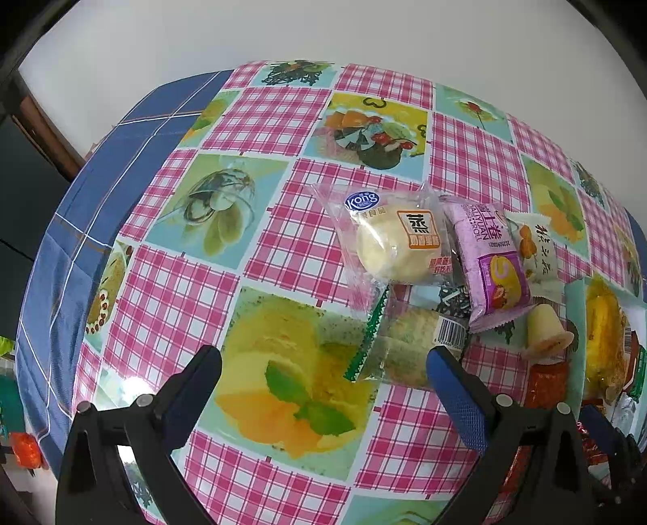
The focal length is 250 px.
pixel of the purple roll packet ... <491, 263>
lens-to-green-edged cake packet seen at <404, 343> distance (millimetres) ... 142
